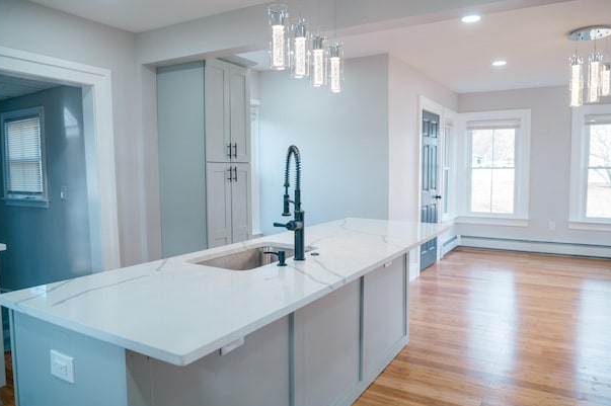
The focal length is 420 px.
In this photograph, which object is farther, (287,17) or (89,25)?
(89,25)

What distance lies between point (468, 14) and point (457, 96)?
479 centimetres

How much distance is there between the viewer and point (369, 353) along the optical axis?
2.64m

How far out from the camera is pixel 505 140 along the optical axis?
22.1 feet

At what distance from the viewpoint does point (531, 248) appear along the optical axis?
6602mm

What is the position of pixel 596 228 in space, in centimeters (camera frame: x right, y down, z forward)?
(433, 38, 613)

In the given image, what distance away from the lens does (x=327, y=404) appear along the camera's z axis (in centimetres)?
218

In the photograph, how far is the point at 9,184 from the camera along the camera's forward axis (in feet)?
16.1

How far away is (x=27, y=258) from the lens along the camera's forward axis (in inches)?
185

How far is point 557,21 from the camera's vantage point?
3.35m

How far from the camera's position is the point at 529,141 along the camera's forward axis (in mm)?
6479

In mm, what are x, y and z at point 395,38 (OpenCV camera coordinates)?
(836, -1520, 3828)

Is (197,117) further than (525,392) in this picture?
Yes

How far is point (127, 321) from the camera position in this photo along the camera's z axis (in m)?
1.27

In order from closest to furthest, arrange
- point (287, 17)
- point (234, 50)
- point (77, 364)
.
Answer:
point (77, 364), point (287, 17), point (234, 50)

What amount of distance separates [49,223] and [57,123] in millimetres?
1038

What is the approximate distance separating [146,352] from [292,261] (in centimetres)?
106

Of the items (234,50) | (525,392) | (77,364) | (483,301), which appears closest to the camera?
(77,364)

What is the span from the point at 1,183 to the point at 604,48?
22.4 feet

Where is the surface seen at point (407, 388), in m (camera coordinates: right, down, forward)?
(0.65, 1.17, 2.63)

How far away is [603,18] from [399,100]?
6.27ft

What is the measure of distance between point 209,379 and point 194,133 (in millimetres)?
2525

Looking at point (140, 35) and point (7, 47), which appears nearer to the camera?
point (7, 47)
